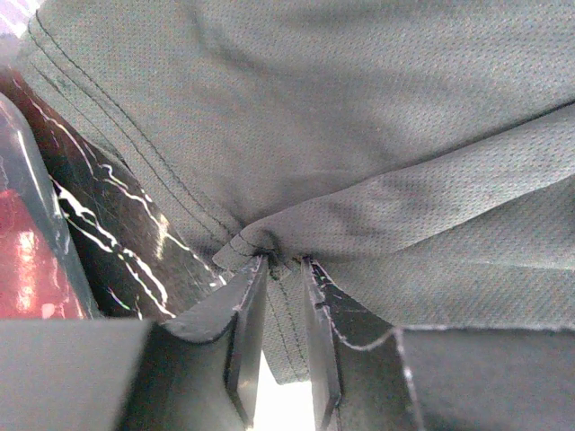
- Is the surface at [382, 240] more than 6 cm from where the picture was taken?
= Yes.
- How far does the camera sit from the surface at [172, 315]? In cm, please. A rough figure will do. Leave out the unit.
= 20
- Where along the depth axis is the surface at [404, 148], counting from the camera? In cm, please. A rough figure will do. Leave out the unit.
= 12
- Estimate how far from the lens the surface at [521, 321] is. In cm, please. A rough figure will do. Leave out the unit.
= 14
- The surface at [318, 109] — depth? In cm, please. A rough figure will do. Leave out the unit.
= 12
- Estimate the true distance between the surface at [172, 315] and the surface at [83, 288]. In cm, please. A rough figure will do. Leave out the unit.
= 5
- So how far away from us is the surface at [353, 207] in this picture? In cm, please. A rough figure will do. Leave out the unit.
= 13
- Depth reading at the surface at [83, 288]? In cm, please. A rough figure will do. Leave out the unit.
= 19
